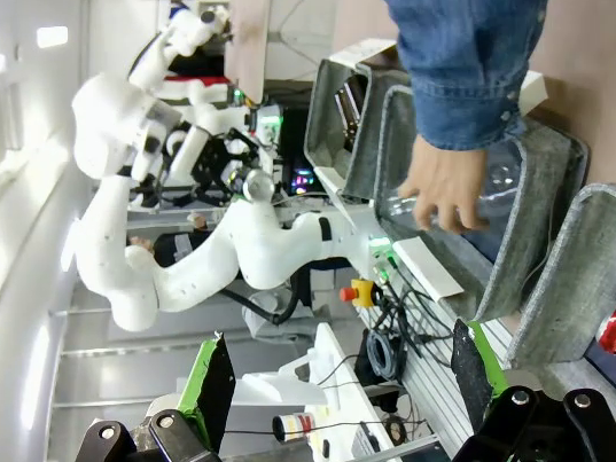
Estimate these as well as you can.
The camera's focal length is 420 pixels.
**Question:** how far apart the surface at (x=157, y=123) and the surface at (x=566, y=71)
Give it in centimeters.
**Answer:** ~56.0 cm

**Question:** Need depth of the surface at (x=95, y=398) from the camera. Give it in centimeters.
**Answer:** ~286.0 cm

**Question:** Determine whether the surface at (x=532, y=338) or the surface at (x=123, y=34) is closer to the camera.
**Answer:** the surface at (x=532, y=338)

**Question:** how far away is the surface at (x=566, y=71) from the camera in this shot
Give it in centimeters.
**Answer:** ~37.1 cm

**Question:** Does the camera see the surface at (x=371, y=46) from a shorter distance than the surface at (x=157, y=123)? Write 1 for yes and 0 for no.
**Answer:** 0

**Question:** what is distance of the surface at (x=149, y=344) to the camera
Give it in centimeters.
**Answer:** ~340.5 cm

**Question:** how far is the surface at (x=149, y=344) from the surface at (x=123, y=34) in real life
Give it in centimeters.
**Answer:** ~396.0 cm

